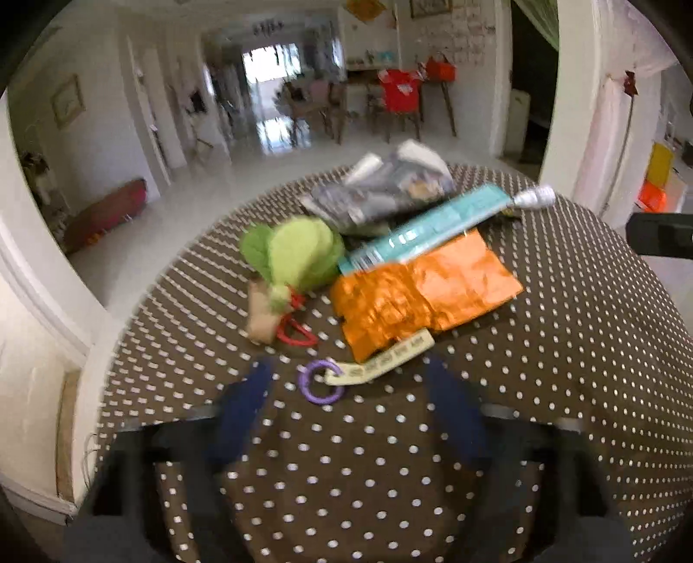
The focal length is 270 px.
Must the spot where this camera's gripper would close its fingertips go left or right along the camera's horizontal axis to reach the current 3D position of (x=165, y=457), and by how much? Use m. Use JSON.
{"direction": "left", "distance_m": 0.057}

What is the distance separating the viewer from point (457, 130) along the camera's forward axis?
268.9 cm

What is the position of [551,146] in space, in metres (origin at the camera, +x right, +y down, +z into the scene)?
(1.388, -0.975, 1.214)

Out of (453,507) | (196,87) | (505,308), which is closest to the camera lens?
(453,507)

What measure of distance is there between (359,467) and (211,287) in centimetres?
18.3

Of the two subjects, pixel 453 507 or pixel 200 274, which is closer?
pixel 453 507

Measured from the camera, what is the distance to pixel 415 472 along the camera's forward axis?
11.3cm

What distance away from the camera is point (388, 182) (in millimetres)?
224

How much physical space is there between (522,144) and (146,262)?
3971 mm

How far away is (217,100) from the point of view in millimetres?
3222

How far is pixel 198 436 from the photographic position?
6.4 centimetres

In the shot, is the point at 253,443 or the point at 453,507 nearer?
the point at 453,507

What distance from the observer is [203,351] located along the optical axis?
0.170m

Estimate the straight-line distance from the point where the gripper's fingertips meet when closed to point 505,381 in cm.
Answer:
9.7

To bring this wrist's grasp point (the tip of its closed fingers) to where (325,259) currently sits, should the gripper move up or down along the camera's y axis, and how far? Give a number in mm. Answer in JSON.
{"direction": "up", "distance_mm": 56}

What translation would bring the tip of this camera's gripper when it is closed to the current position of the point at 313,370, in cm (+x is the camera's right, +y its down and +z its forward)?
(-2.0, 1.4, 2.6)

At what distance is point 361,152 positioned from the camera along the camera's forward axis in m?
2.383

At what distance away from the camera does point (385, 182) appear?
225 mm

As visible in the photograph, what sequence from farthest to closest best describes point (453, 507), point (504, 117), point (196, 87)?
point (196, 87) → point (504, 117) → point (453, 507)

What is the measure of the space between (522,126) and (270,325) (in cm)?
349.0

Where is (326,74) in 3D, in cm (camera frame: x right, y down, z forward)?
(-36.0, -386.6, 362.9)

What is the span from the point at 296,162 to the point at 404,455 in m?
2.632

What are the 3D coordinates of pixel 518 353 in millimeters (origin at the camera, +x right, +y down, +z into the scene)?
(110, 41, 143)

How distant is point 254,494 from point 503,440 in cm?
12.9

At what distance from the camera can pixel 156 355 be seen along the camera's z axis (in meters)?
0.168

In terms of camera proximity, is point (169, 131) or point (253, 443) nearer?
point (253, 443)

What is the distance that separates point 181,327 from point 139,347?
4.8cm
